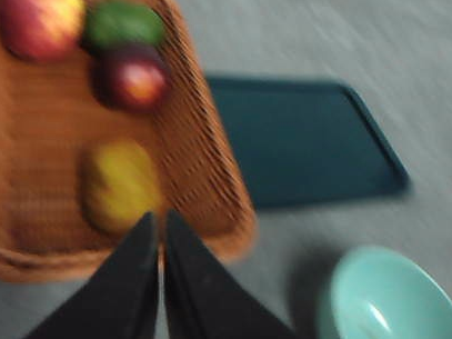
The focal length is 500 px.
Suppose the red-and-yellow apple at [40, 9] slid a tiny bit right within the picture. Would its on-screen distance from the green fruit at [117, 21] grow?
No.
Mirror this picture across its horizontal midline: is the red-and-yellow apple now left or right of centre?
Left.
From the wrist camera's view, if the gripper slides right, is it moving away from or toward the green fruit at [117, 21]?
Away from.
